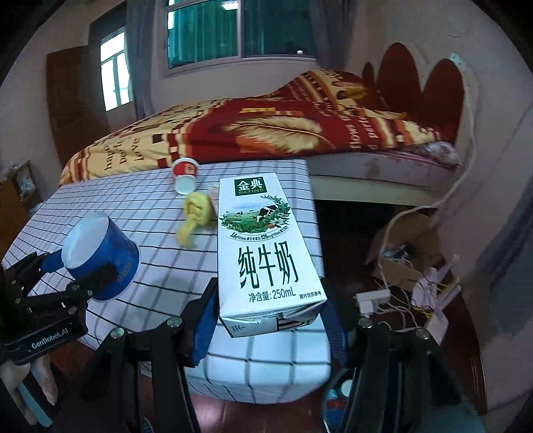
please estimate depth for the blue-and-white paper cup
0.128 metres
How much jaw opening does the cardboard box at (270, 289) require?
0.050 metres
